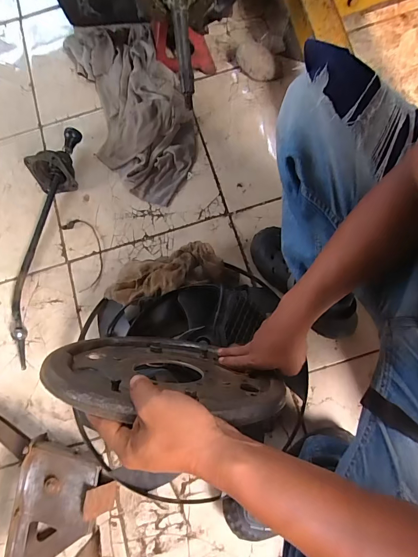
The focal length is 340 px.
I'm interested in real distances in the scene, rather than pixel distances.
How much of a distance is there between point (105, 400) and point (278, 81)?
848 mm

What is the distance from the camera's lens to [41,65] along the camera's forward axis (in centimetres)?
93.2

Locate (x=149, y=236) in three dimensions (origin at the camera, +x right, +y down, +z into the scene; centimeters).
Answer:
(-14.3, -10.0, 81.7)

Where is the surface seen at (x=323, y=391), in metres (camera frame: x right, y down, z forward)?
(0.235, 0.231, 0.693)

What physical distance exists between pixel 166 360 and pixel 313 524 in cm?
30.3

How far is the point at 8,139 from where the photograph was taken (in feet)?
2.932

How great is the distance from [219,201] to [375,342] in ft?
1.529

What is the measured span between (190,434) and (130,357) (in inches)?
9.81

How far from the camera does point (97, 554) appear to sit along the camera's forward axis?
2.123 feet

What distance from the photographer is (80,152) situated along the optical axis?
0.884 metres

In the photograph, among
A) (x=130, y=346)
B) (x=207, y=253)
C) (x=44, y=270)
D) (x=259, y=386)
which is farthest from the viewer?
(x=44, y=270)

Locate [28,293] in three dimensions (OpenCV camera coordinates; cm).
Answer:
(-42.1, 3.4, 79.2)

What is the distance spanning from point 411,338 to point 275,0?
0.888m

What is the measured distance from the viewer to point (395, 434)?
35.0cm

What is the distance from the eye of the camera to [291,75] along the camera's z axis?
0.847 metres

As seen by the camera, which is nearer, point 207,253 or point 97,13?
point 207,253

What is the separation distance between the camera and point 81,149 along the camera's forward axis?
0.887 metres

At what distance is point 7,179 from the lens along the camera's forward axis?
873 millimetres

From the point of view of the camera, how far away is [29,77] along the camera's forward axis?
0.922m

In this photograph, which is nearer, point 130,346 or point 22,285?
point 130,346

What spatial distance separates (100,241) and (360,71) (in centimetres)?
62.6

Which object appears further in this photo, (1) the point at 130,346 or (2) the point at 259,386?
(1) the point at 130,346

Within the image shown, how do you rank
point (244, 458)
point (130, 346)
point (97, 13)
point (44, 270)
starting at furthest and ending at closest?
1. point (97, 13)
2. point (44, 270)
3. point (130, 346)
4. point (244, 458)
